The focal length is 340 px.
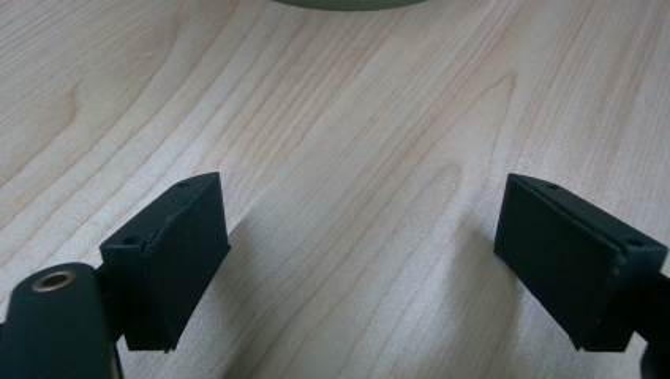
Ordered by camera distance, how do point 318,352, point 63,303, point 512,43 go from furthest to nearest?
point 512,43 > point 318,352 > point 63,303

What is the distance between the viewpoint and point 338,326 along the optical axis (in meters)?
0.09

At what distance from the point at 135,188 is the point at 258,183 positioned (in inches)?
1.55

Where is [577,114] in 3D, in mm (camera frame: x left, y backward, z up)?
(-87, -122, 27)

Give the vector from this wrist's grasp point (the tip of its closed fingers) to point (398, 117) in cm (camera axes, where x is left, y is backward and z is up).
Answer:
(-1.3, -0.8, 3.3)

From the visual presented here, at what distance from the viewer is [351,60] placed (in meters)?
0.13

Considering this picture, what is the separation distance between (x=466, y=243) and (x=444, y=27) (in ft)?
0.30

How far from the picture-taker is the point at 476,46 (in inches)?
5.38

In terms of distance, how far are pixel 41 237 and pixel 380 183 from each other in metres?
0.10

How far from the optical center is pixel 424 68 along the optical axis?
13.1 cm

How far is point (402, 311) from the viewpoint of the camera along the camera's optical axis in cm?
9.3

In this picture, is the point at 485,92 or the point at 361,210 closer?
the point at 361,210

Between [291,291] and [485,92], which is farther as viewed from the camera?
[485,92]

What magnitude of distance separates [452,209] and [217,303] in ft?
0.24

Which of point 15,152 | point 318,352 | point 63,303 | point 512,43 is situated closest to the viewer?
point 63,303

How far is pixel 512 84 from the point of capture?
128 millimetres

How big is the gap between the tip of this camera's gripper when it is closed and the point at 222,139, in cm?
5.4

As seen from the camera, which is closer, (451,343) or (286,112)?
(451,343)

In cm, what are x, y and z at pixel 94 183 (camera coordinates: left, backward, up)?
(7.8, -11.0, 0.2)

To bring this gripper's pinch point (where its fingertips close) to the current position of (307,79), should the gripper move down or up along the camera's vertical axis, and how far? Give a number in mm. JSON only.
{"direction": "up", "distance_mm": 49}

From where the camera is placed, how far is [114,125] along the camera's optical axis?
120 mm

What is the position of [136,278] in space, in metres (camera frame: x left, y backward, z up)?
(0.035, -0.061, -0.016)

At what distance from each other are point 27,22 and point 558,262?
206 millimetres

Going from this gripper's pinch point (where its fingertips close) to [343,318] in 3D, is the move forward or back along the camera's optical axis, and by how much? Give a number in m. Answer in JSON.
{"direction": "back", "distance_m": 0.021}

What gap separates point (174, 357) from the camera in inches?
3.46

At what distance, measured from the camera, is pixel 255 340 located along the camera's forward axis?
0.09 metres

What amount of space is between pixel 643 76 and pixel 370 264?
0.426ft
